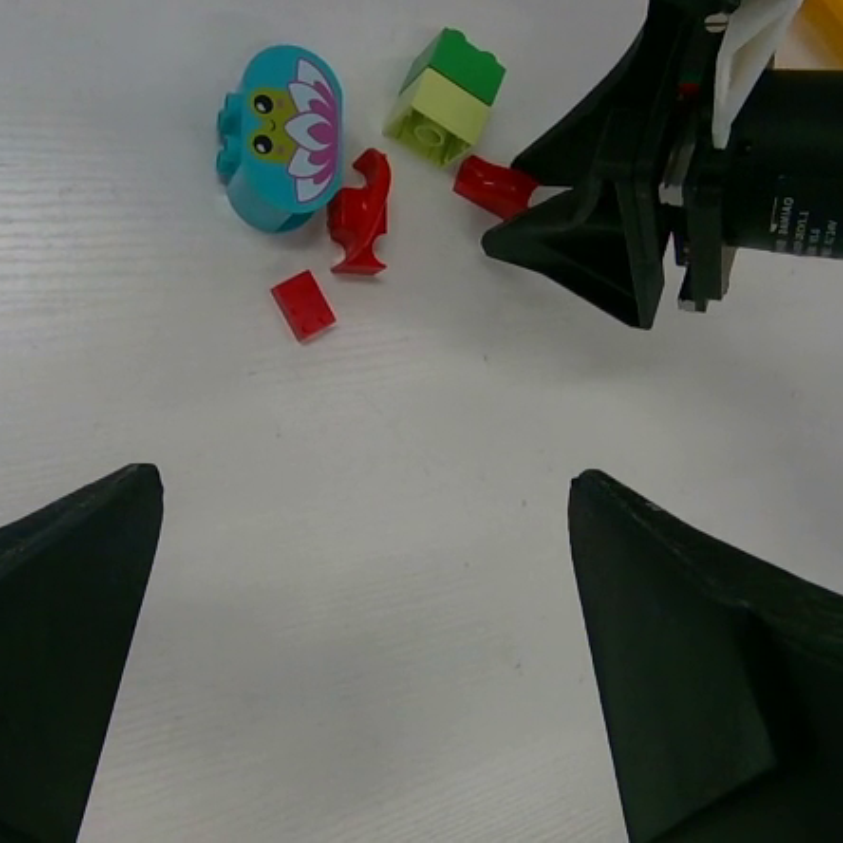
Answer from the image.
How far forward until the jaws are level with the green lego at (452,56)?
21.4 centimeters
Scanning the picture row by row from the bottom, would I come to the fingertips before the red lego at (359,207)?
Yes
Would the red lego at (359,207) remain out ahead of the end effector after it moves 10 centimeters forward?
Yes
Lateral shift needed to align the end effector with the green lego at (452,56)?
3.1 centimeters to the right
